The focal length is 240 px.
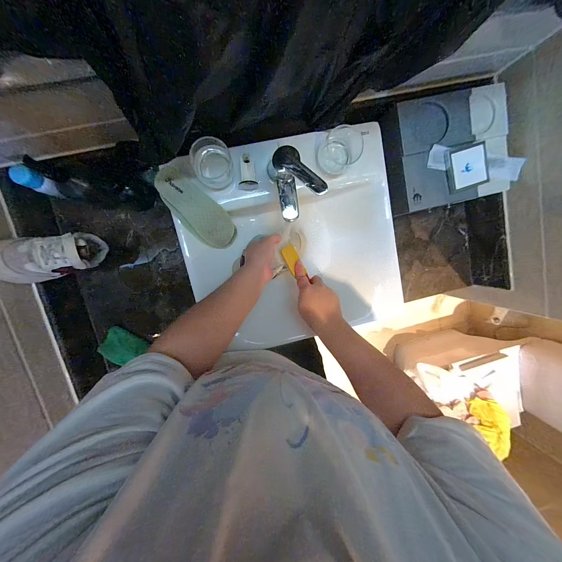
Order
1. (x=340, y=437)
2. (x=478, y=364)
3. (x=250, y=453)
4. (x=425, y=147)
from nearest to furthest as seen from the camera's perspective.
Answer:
(x=250, y=453) → (x=340, y=437) → (x=425, y=147) → (x=478, y=364)

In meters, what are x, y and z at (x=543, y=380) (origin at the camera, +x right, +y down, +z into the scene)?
(1.482, 0.560, 1.338)

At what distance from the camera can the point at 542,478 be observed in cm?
119.5

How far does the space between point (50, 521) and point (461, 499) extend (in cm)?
30.3

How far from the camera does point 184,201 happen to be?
47.0 cm

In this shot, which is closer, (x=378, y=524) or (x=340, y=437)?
(x=378, y=524)

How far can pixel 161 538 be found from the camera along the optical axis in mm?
143

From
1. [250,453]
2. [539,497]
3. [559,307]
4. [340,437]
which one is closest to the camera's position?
[250,453]

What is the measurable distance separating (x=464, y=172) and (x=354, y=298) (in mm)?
364

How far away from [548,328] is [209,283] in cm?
166.1

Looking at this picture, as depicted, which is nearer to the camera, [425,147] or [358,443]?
[358,443]

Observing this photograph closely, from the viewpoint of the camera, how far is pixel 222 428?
21.3 cm

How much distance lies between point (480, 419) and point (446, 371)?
20.1 cm

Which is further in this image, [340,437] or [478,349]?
[478,349]

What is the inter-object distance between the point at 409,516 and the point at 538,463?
69.35 inches

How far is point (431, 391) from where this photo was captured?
1.066 meters

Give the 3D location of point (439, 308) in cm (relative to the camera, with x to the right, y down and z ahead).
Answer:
(105.9, 18.4, 157.9)

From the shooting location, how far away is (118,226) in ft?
1.934

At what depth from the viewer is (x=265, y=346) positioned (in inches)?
22.55

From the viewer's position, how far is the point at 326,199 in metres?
0.572

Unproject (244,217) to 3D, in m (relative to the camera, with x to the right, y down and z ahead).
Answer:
(-0.086, -0.149, 0.558)

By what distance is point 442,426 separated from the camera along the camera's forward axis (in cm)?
31.8

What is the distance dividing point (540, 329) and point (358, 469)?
1641mm
